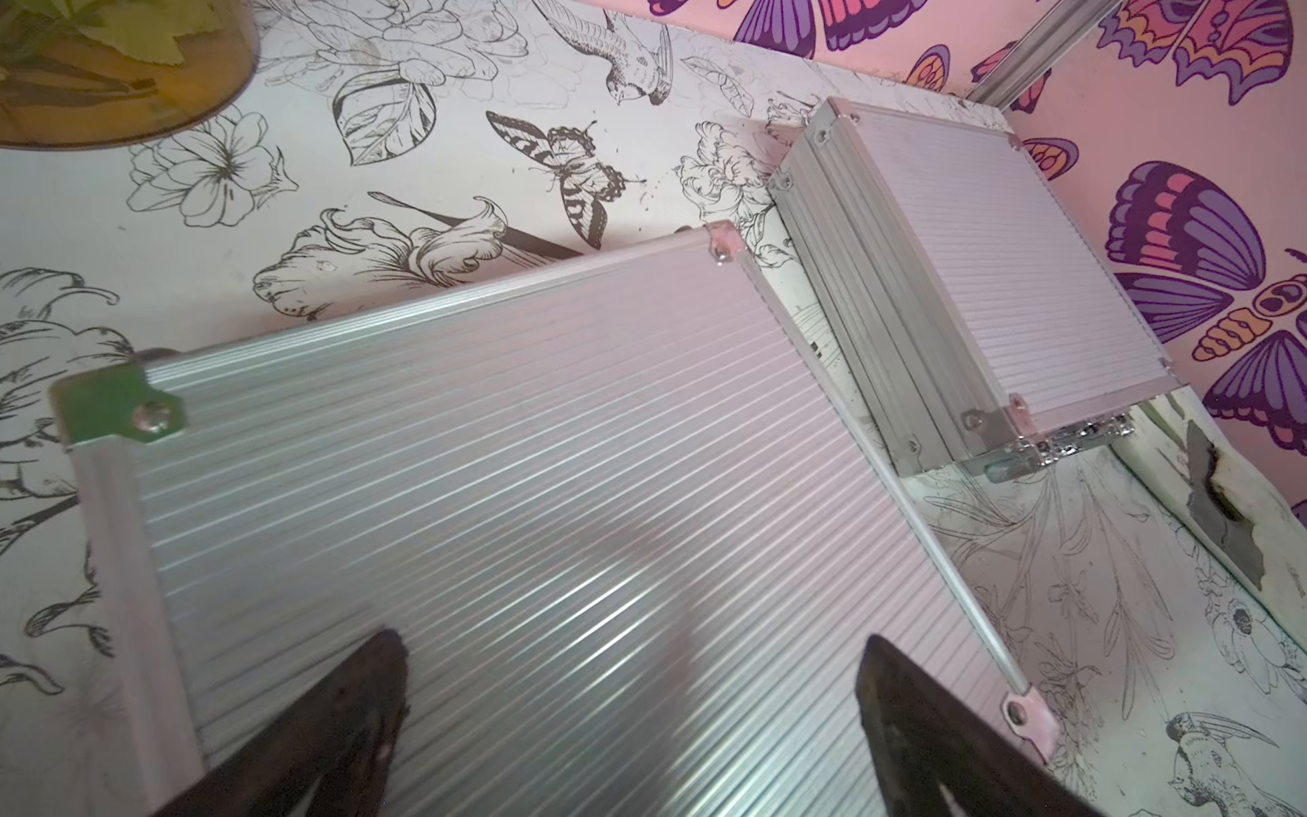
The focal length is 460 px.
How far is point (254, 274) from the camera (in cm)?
17.8
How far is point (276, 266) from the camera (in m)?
0.182
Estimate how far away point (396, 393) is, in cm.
12.0
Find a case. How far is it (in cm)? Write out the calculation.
Location: (560, 469)
Edges: (124, 678), (902, 494)
Apparent span = sqrt((902 - 124)^2 + (678 - 494)^2) = 799 px
Actual span ≈ 20.7 cm
Distance = focal length * actual span / apparent span = 460 * 20.7 / 799 = 11.9 cm
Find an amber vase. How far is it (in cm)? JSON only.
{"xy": [116, 72], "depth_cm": 17.4}
